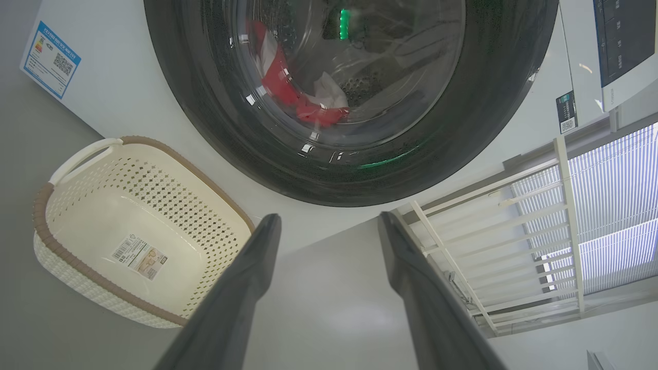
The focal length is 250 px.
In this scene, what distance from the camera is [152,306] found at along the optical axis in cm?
31.1

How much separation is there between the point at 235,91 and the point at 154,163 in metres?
0.21

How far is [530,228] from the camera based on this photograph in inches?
62.84

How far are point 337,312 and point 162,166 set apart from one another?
0.71m

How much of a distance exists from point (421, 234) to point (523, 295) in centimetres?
119.7

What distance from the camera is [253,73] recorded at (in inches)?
15.30

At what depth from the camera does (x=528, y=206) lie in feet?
4.95

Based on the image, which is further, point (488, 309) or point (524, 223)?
point (488, 309)

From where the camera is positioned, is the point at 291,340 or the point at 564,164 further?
the point at 564,164

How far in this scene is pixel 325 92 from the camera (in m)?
0.49

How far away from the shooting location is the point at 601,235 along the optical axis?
1644 mm

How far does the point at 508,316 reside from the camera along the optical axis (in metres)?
2.26

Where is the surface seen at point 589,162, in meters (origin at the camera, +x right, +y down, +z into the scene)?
(1.437, -0.198, 1.315)

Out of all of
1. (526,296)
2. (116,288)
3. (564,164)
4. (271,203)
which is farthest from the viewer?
(526,296)

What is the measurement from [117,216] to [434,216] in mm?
1646

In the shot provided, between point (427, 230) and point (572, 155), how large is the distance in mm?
894

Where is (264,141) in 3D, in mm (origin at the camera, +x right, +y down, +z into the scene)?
(-108, -94, 411)

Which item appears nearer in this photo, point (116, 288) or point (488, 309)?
point (116, 288)

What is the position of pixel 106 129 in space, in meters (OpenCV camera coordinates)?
(-0.413, -0.127, 0.441)

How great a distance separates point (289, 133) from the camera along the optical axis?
0.43 m

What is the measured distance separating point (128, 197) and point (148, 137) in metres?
0.15

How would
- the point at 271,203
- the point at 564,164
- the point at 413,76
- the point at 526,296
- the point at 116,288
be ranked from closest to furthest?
the point at 116,288 → the point at 413,76 → the point at 271,203 → the point at 564,164 → the point at 526,296

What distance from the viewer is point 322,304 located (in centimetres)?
82.3
